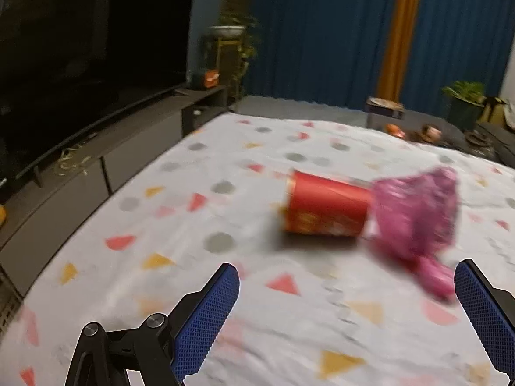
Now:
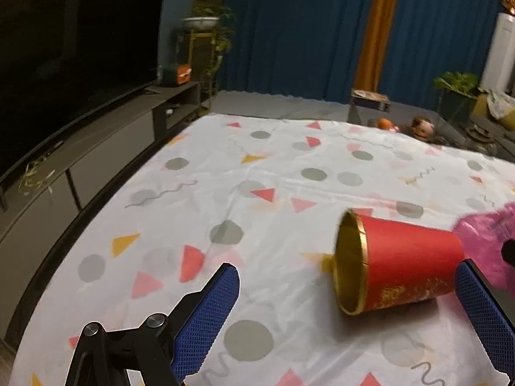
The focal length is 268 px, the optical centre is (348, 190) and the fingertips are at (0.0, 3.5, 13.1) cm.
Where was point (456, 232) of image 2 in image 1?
[374, 190]
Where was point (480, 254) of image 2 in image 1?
[388, 206]
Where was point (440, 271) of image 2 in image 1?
[346, 210]
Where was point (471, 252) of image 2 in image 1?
[380, 203]
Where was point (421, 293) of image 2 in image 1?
[331, 224]
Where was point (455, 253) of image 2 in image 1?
[363, 200]
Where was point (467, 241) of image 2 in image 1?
[377, 196]
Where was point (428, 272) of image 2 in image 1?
[337, 210]
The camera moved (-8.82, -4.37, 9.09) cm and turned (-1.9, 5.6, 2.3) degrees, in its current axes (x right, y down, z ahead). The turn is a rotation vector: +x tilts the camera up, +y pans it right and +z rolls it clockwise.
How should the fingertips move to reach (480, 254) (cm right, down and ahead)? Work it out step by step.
Match in image 1: (388, 206)
Lens distortion: too large to triangulate
Estimated depth ≈ 18.1 cm
Right of the camera ≈ 10.0 cm
Down from the camera ≈ 4.8 cm
From the fingertips = (right, down, depth) − fingertips = (10.0, 4.8, 18.1) − (0.0, 3.5, 13.1) = (10.0, 1.3, 5.0) cm
If I closed now, would that point be between the fingertips? no
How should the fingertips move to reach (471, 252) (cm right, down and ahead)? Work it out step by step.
Match in image 1: (380, 203)
Lens distortion: too large to triangulate
Estimated depth ≈ 18.4 cm
Right of the camera ≈ 9.3 cm
Down from the camera ≈ 4.6 cm
From the fingertips = (right, down, depth) − fingertips = (9.3, 4.6, 18.4) − (0.0, 3.5, 13.1) = (9.3, 1.1, 5.3) cm
If I closed now, would that point be between the fingertips? no
